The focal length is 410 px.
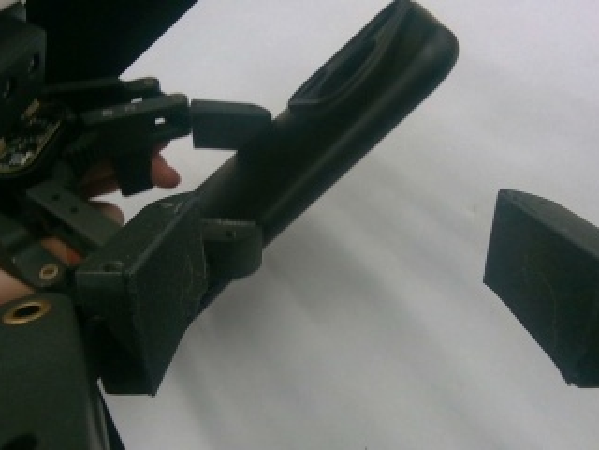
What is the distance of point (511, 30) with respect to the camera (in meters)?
0.269

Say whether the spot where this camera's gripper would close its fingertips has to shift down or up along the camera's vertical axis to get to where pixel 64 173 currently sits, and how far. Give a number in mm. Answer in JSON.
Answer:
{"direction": "up", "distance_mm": 28}

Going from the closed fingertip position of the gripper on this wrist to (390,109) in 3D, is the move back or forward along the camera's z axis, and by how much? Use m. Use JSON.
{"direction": "forward", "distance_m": 0.042}

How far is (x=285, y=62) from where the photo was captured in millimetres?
355

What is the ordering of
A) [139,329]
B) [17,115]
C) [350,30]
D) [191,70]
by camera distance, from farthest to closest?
[191,70] → [350,30] → [17,115] → [139,329]

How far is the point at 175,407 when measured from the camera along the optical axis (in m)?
0.253

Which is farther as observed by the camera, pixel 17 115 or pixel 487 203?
pixel 487 203

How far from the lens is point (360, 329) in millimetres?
224

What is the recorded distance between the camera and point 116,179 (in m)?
0.209

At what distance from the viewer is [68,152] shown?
175 mm

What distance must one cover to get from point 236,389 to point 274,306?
0.171 feet

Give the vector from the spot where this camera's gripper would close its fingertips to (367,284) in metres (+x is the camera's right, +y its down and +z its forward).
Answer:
(0.026, 0.028, 0.122)

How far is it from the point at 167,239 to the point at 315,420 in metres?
0.168

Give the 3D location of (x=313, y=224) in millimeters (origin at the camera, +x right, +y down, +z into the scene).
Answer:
(10, -1, 268)

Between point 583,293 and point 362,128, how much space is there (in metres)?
0.106

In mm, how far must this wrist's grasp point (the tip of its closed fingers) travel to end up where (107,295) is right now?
63

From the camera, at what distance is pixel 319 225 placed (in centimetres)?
26.6

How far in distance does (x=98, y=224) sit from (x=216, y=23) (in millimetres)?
358

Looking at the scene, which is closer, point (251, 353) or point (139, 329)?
point (139, 329)

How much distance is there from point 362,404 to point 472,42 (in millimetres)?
248

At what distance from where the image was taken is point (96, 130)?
0.606 ft

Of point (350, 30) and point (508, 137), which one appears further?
point (350, 30)

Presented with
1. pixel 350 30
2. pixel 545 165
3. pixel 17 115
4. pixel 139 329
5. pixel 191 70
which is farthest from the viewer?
pixel 191 70

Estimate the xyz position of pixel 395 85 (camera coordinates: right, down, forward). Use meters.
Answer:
(0.036, -0.052, 0.151)

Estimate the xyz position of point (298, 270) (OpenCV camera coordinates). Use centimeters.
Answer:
(0.0, 2.9, 25.8)

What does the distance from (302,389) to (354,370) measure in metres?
0.032

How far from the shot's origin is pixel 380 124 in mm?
156
